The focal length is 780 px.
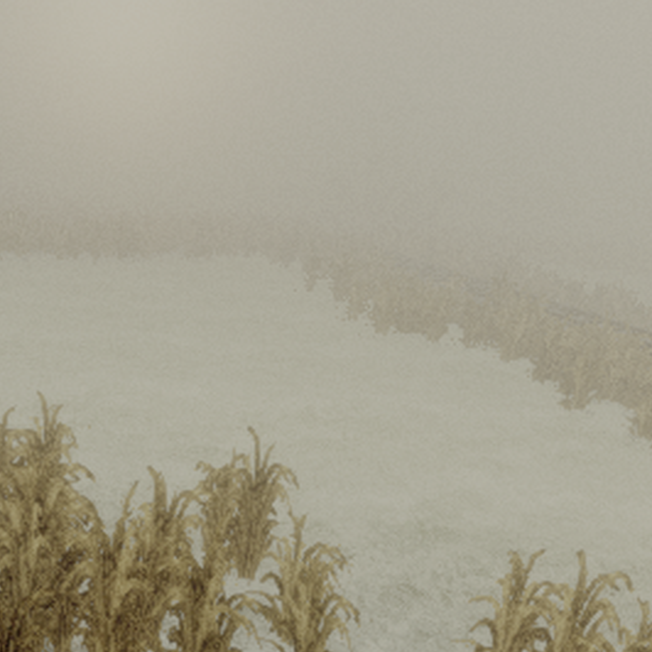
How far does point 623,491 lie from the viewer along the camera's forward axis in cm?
1486

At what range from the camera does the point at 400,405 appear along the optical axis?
18.7 metres

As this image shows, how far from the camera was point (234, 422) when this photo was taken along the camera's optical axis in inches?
609

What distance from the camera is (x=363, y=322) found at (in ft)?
96.4

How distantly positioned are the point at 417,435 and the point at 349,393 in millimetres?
3003

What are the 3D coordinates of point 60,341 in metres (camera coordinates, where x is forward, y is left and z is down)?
(20.09, 7.02, 0.41)

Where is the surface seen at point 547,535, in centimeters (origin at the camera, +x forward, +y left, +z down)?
(1209, -326, 320)

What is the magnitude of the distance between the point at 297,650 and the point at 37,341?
1533 centimetres

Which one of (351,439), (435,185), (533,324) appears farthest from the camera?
(435,185)

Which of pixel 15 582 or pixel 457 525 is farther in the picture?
pixel 457 525

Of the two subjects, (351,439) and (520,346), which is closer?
(351,439)

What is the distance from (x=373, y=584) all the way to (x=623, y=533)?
202 inches

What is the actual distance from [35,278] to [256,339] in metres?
10.9

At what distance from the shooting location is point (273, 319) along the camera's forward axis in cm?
2736

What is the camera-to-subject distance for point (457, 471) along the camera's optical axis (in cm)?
1453

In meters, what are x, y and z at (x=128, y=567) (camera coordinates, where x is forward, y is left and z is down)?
(6.24, 1.66, 2.04)

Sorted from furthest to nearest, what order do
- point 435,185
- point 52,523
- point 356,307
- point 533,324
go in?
point 435,185
point 356,307
point 533,324
point 52,523

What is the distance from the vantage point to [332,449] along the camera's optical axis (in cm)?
1471

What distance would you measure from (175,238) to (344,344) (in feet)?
63.6

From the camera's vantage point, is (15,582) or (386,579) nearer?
(15,582)

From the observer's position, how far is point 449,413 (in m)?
18.7
